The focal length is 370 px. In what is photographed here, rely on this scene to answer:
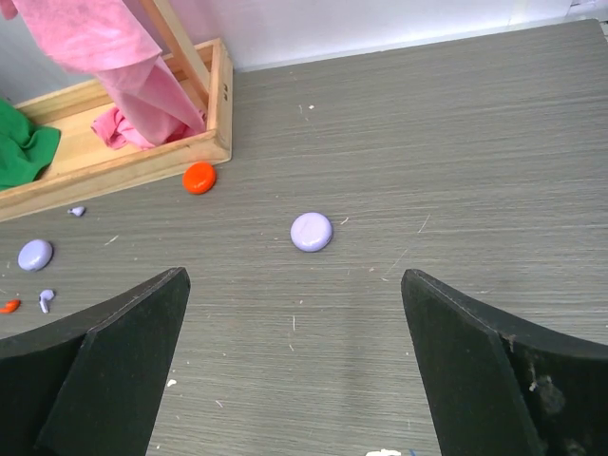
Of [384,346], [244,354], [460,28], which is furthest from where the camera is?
[460,28]

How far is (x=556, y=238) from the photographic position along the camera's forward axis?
1.242 ft

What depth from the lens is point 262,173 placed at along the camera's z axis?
525 millimetres

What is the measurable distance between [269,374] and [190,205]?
0.266 meters

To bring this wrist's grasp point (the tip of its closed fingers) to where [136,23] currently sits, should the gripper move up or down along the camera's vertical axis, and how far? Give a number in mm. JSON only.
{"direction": "up", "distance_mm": 198}

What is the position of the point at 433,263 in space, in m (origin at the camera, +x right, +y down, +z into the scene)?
(0.145, 0.034, 0.400)

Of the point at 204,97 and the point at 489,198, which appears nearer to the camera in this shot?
the point at 489,198

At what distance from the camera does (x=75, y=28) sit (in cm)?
29.9

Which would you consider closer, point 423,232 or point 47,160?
point 423,232

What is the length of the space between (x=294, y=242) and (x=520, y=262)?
0.240 meters

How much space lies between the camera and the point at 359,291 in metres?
0.408

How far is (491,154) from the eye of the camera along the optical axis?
1.456 feet

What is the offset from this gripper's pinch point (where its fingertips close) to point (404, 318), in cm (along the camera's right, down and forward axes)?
(11.0, 7.1, 23.3)

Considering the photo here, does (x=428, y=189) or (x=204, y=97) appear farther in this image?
(x=204, y=97)

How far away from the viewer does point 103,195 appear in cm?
59.2

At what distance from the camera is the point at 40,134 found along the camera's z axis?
0.697 meters

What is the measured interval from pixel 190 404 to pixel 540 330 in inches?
15.42

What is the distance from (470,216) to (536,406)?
383 mm

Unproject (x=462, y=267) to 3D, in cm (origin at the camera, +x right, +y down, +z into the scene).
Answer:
(17.2, 3.7, 39.1)

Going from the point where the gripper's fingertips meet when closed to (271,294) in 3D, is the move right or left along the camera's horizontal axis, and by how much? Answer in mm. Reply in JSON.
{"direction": "left", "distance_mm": 30}

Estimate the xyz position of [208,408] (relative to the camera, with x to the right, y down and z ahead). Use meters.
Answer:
(-0.095, 0.186, 0.391)

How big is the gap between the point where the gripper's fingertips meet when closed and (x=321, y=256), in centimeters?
29.2

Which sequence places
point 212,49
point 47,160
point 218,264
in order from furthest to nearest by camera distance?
point 47,160, point 212,49, point 218,264

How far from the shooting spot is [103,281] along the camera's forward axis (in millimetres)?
509

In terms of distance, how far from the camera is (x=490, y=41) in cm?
52.9

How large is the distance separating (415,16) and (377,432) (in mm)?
563

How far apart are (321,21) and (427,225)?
1.241ft
